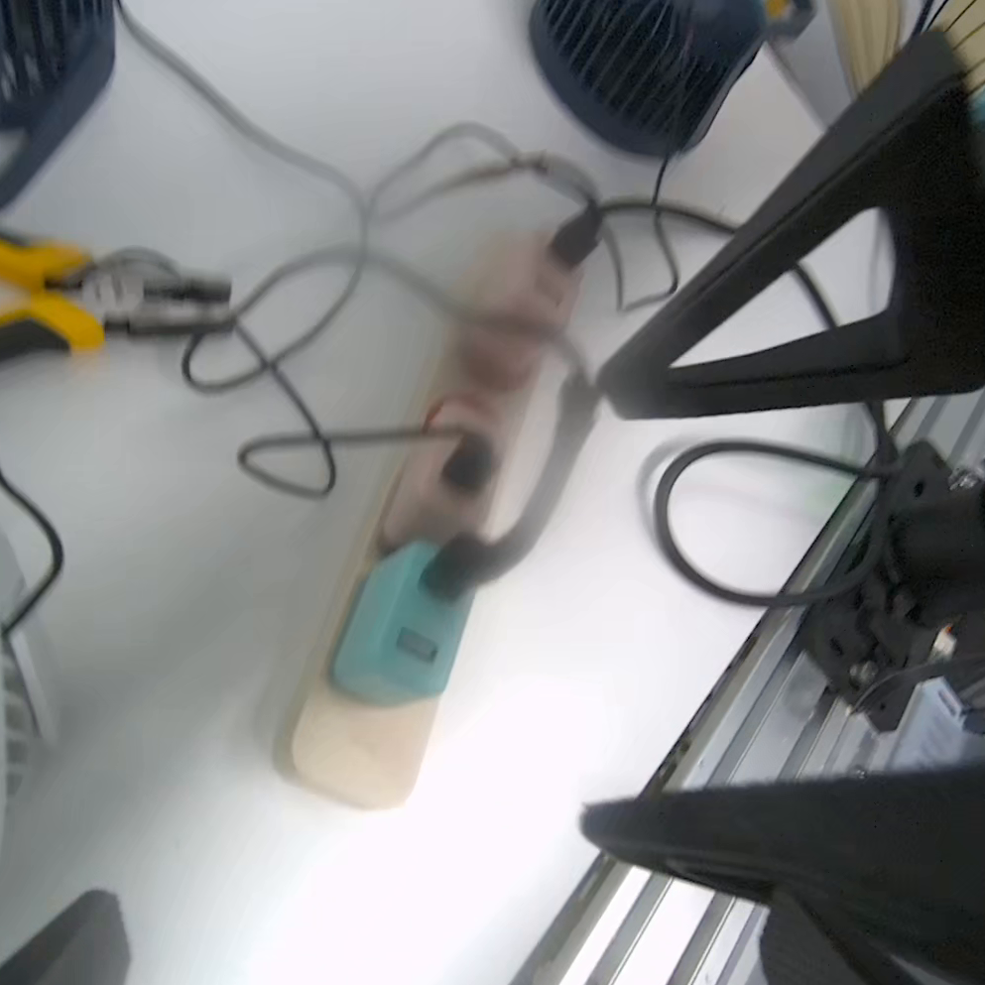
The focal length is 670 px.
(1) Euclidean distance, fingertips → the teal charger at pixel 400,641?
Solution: 98 mm.
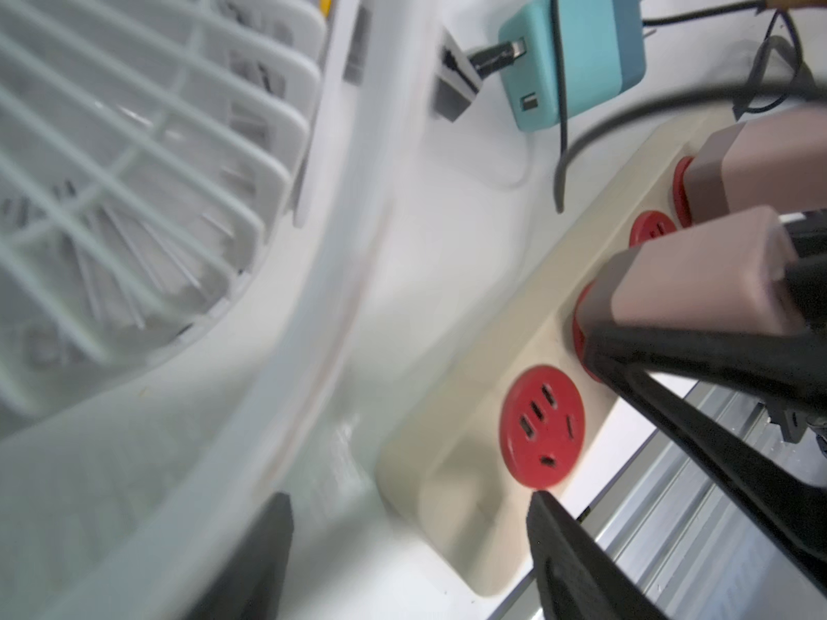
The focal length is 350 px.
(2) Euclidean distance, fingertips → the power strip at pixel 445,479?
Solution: 13 mm.
